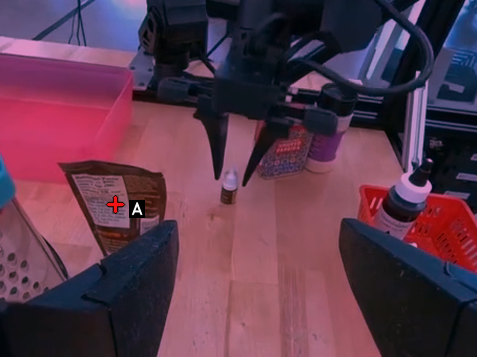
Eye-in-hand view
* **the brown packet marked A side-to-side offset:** Left by 10.6 centimeters
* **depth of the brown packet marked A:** 29.3 centimeters
